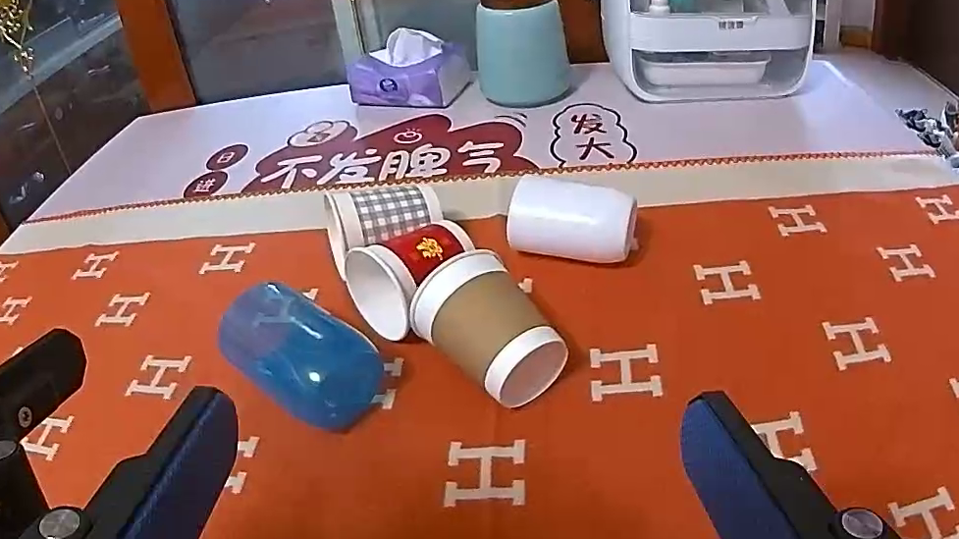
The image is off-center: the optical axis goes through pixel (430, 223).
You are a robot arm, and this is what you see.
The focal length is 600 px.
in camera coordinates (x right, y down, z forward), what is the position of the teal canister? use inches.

(3.0, -8.7, 27.2)

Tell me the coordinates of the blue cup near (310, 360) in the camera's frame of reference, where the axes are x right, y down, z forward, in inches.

(-3.6, 2.9, 14.3)

